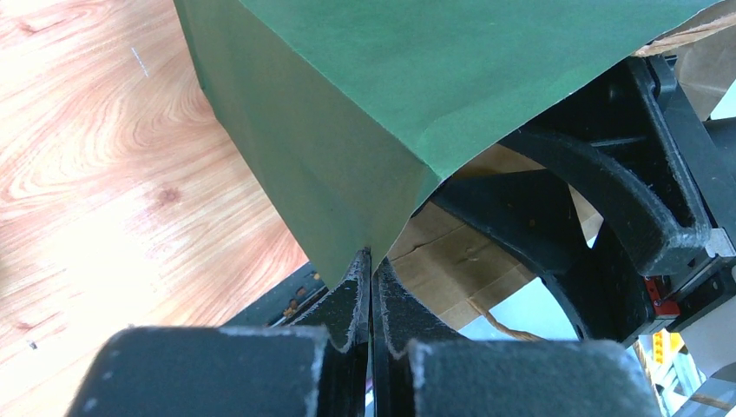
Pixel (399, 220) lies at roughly 11.6 cm from the camera.
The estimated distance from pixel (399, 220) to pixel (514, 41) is 6.4 cm.
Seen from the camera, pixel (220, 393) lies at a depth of 3.0 cm.
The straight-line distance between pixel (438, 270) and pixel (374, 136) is 11.9 cm.
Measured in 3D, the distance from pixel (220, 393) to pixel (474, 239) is 19.8 cm.
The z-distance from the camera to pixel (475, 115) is 10.2 cm.
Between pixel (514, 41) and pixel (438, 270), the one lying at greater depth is pixel (438, 270).
